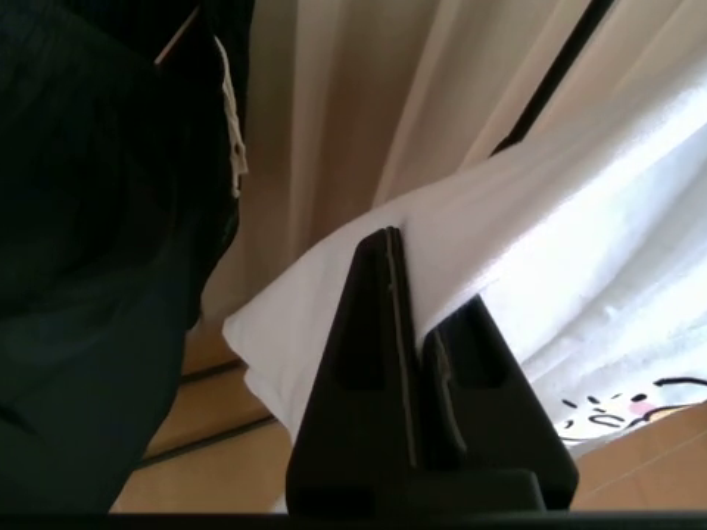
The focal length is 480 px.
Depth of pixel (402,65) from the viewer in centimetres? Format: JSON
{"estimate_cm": 72.2}
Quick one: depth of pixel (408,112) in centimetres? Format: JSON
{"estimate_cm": 82.4}
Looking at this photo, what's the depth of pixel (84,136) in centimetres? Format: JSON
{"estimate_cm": 27.5}
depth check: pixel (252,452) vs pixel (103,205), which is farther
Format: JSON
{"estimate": "pixel (252,452)"}
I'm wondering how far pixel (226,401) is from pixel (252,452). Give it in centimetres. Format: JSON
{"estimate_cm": 14.3}
